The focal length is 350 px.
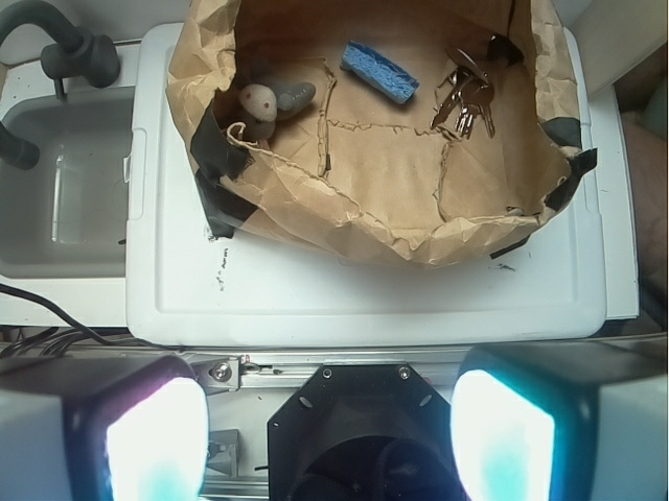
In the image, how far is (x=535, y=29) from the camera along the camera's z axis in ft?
0.63

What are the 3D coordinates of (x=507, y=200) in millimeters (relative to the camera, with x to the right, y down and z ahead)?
(161, -46, 287)

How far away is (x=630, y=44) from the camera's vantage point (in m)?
0.23

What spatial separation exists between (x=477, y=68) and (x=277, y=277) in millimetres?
255

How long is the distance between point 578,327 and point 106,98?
48.7 cm

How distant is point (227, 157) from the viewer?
0.19 metres

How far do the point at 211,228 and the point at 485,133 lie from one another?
0.25 metres

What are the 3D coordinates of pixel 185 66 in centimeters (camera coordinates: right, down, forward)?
(-8.0, -11.5, 20.2)

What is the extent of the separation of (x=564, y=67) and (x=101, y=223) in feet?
1.37

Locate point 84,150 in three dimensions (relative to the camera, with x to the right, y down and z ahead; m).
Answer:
(-0.258, -0.115, 0.363)

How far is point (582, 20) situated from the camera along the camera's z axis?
28.2 cm

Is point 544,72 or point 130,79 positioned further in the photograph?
point 130,79

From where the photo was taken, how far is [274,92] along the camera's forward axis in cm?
27.0

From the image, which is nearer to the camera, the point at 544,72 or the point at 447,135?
the point at 544,72

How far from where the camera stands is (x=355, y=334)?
0.923 ft

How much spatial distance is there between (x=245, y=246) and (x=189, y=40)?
155 mm

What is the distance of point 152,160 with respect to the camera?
0.993ft

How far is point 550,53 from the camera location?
0.19 metres

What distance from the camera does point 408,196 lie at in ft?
0.96

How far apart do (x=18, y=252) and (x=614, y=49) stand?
1.943 ft

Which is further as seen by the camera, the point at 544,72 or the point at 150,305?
the point at 150,305
